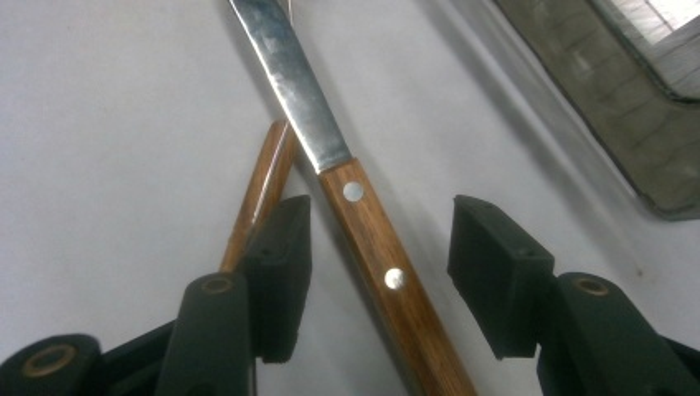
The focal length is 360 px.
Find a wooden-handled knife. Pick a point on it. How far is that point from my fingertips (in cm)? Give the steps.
Where the fingertips would meet: pixel (377, 219), depth ≈ 11.2 cm
Wooden-handled knife: pixel (415, 327), depth ≈ 10.2 cm
Ahead = object depth − fingertip depth = 10.2 − 11.2 = -1.0 cm
Right of the fingertips ≈ 1.0 cm
Down from the fingertips ≈ 3.0 cm
Total distance = √(ahead² + right² + down²) = √((-1.0)² + 1.0² + 3.0²) = 3.3 cm
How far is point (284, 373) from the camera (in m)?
0.111
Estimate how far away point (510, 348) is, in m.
0.072
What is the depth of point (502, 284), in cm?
7.1
